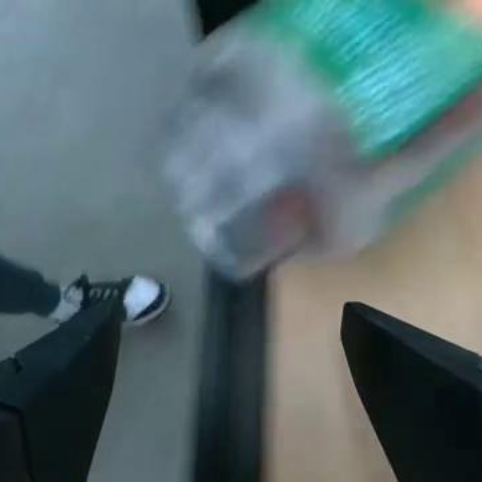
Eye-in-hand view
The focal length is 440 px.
<question>Is 3.6 inches more than the distance from the fingertips to the bottle @ x=372, y=107? (Y/N)</question>
<answer>Y</answer>
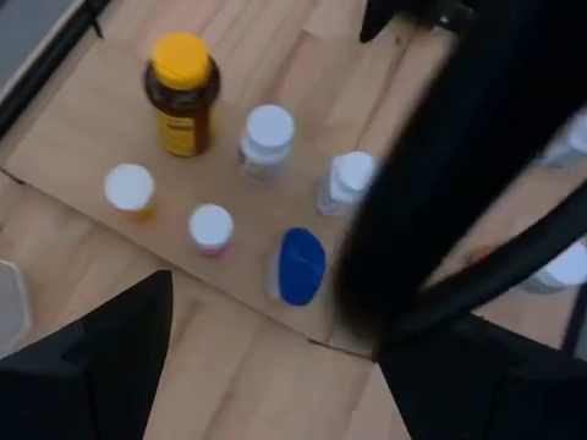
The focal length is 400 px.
<question>Is 5 inches more than the distance from the fingertips to the white cap? (Y/N)</question>
<answer>N</answer>
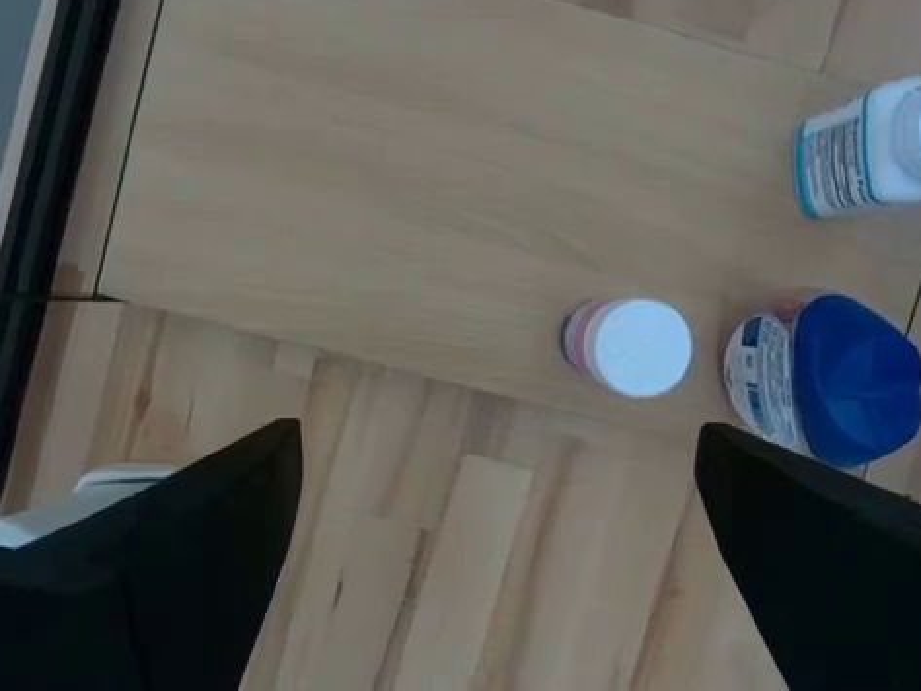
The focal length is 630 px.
<question>Is 4 inches more than the distance from the fingertips to the pinkish bottle @ x=631, y=345? (Y/N)</question>
<answer>N</answer>
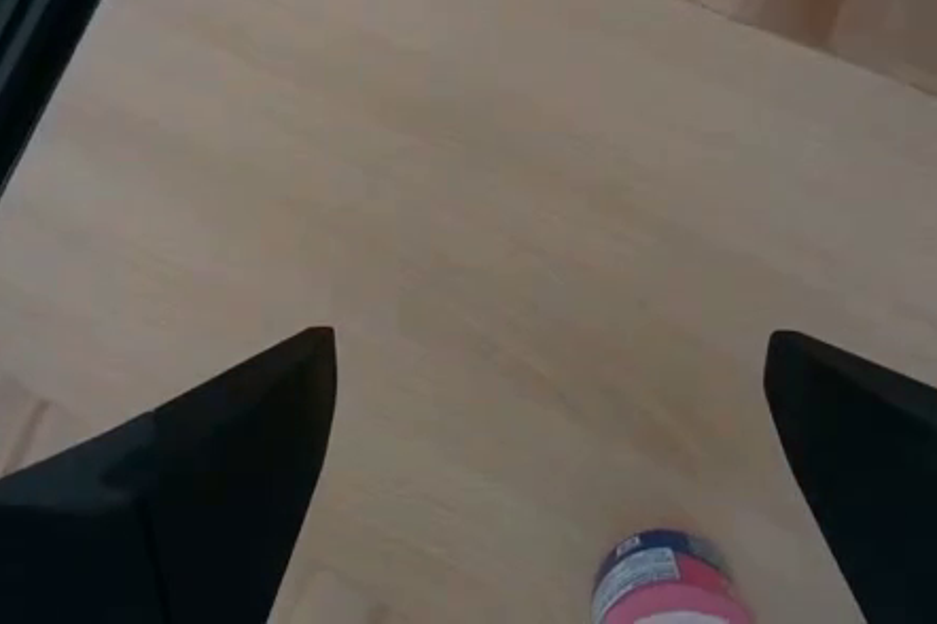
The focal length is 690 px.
<question>Is 2 inches more than the distance from the fingertips to the pinkish bottle @ x=670, y=588? (Y/N)</question>
<answer>N</answer>
